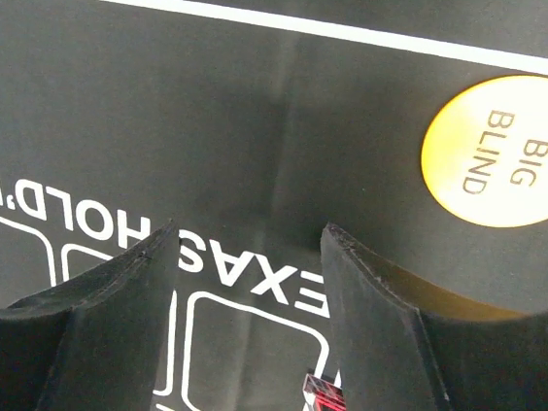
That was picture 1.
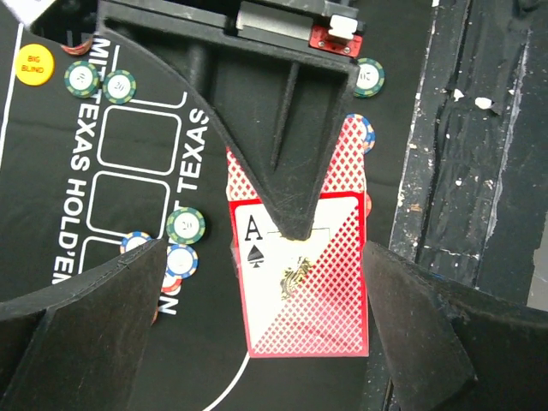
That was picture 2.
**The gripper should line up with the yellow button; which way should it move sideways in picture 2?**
Left

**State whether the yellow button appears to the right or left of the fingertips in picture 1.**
Right

